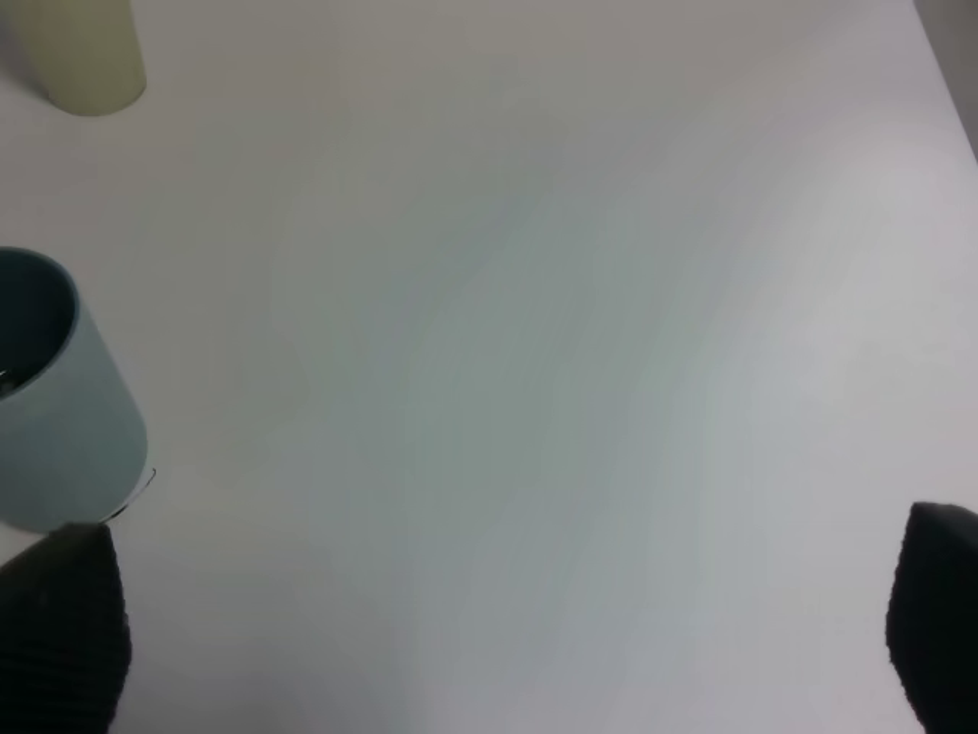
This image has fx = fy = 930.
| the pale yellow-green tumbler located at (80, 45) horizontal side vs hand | left |
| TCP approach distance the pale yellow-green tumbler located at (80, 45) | 13 in |
